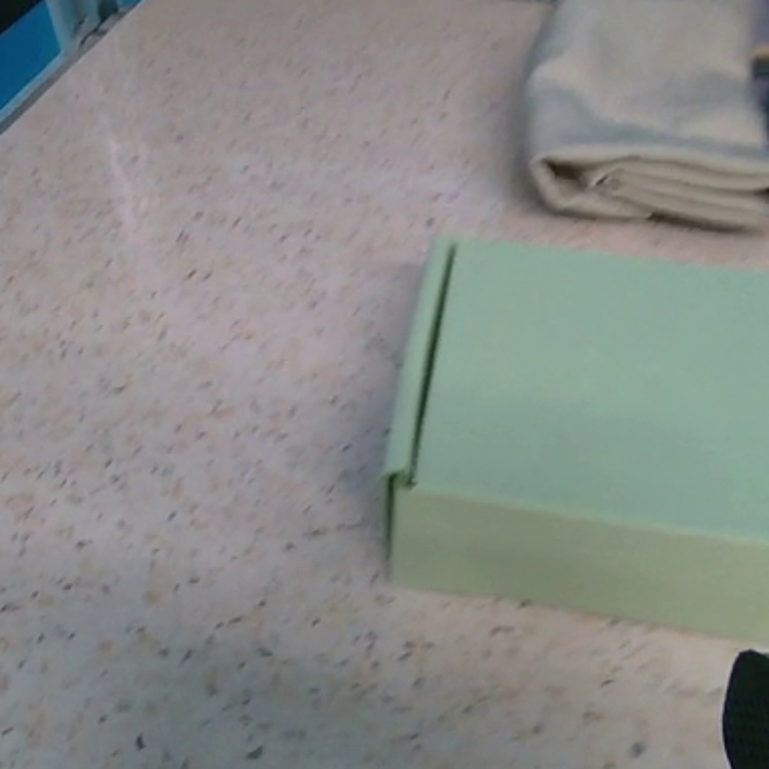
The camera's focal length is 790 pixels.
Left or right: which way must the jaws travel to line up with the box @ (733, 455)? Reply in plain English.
In this image, the box sits on the gripper's right.
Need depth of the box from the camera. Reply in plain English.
The camera is separated from the box by 7.7 inches.
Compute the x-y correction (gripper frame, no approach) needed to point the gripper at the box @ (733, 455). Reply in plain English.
The in-plane displacement from the gripper axis to the box @ (733, 455) amounts to 3.8 inches to the right and 1.1 inches down.
